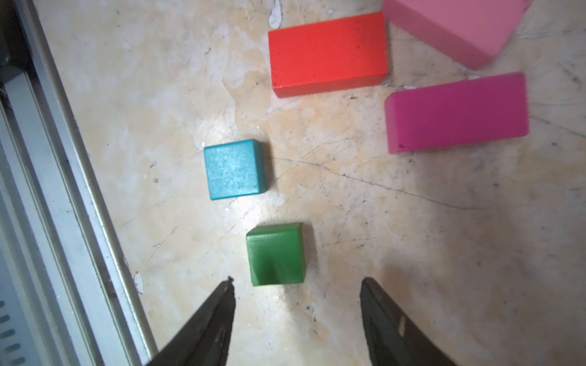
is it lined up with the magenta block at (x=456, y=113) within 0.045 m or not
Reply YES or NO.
NO
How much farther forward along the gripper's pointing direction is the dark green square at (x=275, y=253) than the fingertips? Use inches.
1 in
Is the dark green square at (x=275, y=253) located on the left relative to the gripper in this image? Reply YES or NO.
YES
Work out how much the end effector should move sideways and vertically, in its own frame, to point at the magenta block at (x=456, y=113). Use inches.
right: 3 in, then up: 3 in
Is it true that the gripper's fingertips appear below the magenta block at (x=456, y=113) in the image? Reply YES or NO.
YES
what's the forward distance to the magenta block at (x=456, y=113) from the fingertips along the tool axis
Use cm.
4 cm
